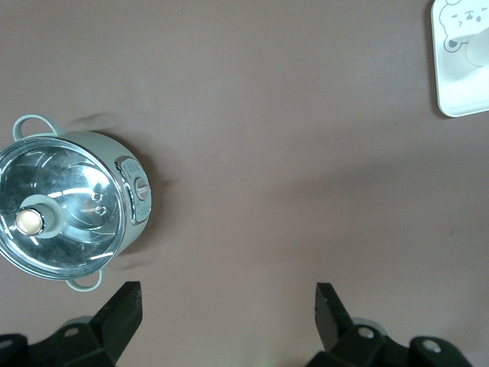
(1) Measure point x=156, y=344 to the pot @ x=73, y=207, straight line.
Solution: 377 mm
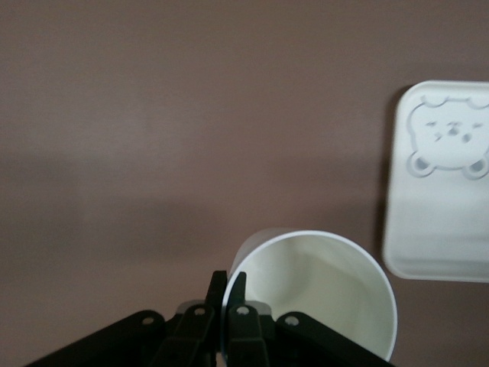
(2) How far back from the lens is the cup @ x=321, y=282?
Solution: 204 mm
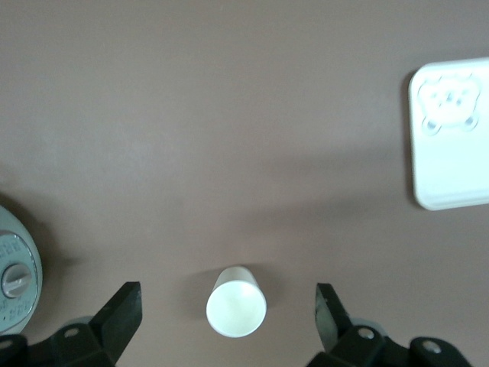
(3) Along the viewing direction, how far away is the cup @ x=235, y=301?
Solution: 376 mm
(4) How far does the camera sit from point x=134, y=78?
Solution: 425 mm
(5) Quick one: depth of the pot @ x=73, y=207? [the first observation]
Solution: 523 mm
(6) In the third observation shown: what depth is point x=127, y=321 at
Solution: 135 mm
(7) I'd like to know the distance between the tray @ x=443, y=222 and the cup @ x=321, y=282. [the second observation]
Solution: 225 mm
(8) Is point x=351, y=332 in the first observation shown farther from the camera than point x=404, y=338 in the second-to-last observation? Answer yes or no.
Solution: No
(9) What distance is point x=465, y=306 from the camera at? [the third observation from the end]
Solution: 638 mm
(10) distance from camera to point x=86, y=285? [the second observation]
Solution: 365 mm
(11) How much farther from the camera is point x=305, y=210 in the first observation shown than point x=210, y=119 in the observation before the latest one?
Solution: 268 mm
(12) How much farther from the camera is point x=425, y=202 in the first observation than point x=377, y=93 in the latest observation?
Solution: 144 mm
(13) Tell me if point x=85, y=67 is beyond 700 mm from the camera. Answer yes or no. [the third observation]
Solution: No
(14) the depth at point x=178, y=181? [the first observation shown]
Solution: 601 mm
